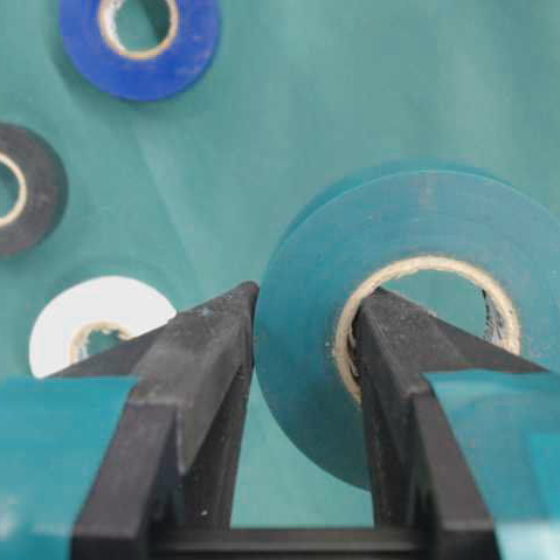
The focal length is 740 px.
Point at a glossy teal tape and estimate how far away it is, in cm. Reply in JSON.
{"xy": [388, 214], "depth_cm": 12.9}
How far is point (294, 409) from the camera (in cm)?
14.4
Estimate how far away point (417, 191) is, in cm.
12.7
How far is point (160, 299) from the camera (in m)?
0.383
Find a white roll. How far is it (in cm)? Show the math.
Pixel: (108, 303)
Endpoints: (30, 344), (155, 289)
Size in the image = sqrt((155 - 30)**2 + (344 - 289)**2) = 137 px
Actual size ~ 7.0 cm
Depth = focal length * actual size / size in the image = 740 * 7.0 / 137 = 37.8 cm
